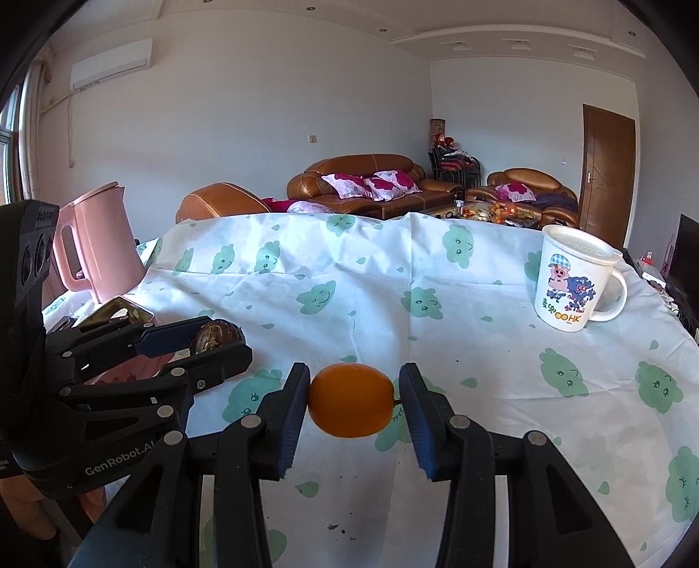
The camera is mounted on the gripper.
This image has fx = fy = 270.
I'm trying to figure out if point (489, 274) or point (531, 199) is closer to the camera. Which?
Point (489, 274).
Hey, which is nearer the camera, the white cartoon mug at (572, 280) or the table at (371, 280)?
The white cartoon mug.
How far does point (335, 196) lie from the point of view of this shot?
Roughly 236.5cm.
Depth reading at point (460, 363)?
Roughly 20.9cm.
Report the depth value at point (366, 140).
Roughly 303.8cm.
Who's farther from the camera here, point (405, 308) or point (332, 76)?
Point (332, 76).
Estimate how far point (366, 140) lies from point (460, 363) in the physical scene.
Roughly 354.7cm.
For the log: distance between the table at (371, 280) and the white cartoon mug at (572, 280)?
Roughly 23.5cm.
